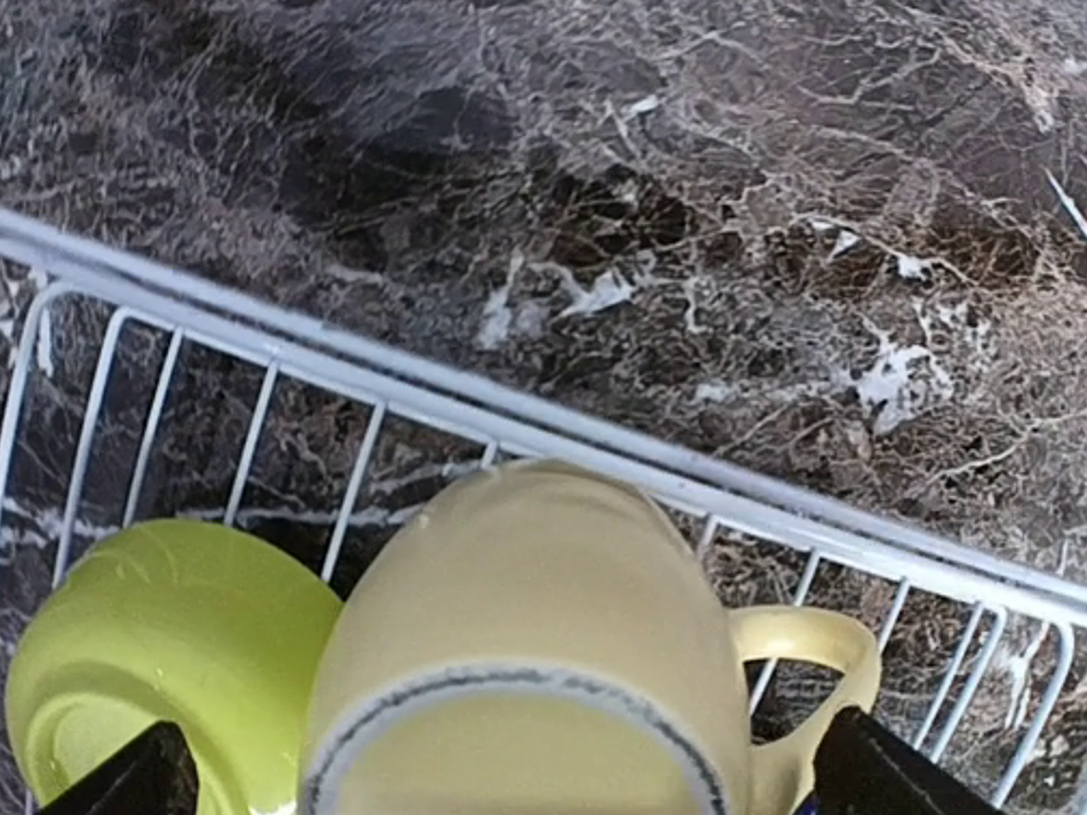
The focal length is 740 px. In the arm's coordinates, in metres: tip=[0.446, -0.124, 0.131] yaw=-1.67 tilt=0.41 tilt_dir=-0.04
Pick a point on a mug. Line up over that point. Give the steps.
Mug: at (531, 708)
Where the gripper would land: (508, 768)
Error right in the picture ≈ 0.003 m
Error up in the picture ≈ 0.016 m
Picture right, in the arm's axes = (cos(yaw), sin(yaw)) = (cos(-1.67), sin(-1.67)) = (-0.099, -0.995)
Picture up, in the arm's axes = (-sin(yaw), cos(yaw)) = (0.995, -0.099)
Move = error right × picture right + error up × picture up = 0.003 × (-0.099, -0.995) + 0.016 × (0.995, -0.099) = (0.016, -0.005) m
New position = tip + move = (0.446, -0.124) + (0.016, -0.005) = (0.462, -0.129) m
Length of the move = √(0.016² + (-0.005)²) = 0.017 m
Lined up before the move (within 0.02 m)? 0.017 < 0.02, so yes
